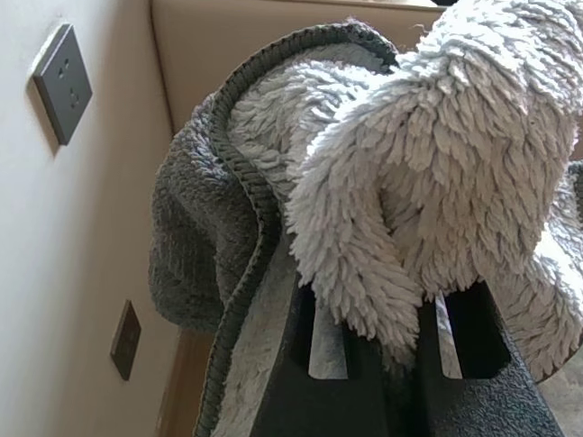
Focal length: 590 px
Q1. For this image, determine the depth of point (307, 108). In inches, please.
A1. It's roughly 4.6 inches from the lens.

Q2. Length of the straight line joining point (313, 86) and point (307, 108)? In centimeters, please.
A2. Around 0.5 centimeters.

